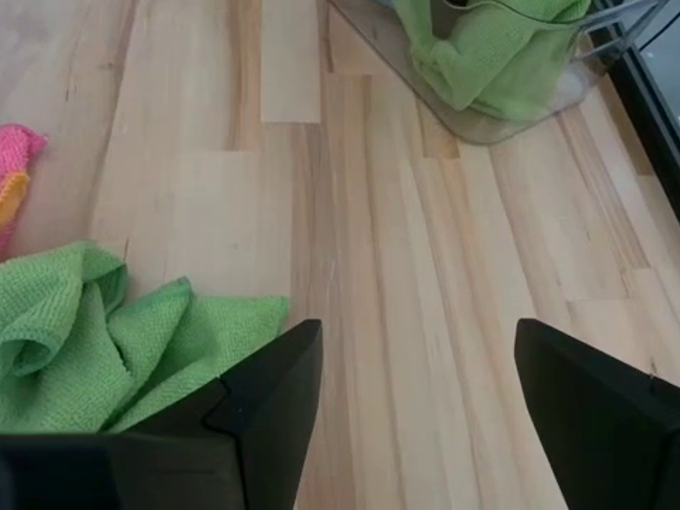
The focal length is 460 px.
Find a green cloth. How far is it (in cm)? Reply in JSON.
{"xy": [492, 70], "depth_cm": 31.3}
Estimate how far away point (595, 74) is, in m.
0.393
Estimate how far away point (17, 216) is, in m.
0.255
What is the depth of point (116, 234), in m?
0.259
